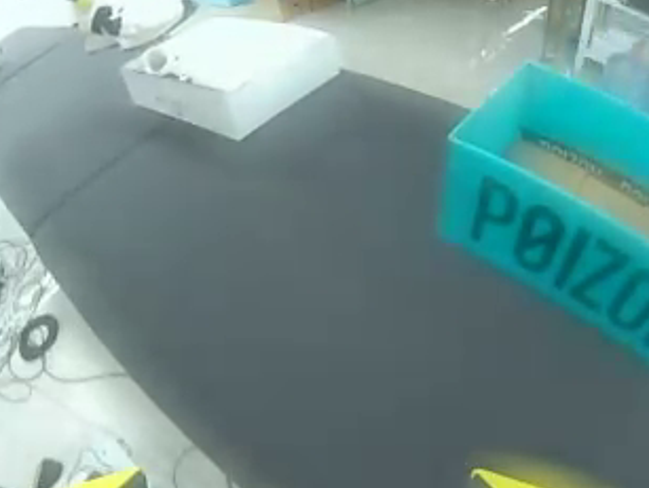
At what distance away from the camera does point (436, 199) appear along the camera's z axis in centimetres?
63.3

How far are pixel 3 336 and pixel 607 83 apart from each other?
10.264 feet

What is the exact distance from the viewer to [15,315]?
1554mm

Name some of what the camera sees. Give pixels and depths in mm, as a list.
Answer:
- white box (233, 72): 755 mm
- teal box (603, 235): 394 mm

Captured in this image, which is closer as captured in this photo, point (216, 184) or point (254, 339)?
point (254, 339)

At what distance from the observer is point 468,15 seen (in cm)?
306.4

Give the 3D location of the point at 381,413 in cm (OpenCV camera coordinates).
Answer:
(6.0, 17.4, 43.7)

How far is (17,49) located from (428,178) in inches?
85.85

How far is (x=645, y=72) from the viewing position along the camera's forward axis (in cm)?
174.6

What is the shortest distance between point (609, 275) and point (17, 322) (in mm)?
1958

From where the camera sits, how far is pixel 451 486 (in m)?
0.38

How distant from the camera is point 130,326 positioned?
0.54 meters

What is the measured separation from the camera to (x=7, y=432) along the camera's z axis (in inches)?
47.42

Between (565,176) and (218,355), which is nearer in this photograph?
(218,355)

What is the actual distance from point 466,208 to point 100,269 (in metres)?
0.52

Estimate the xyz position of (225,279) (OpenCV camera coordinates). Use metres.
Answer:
(-0.130, 0.045, 0.573)

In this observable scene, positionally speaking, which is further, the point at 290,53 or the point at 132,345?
the point at 290,53

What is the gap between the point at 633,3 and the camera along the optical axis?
1872 mm
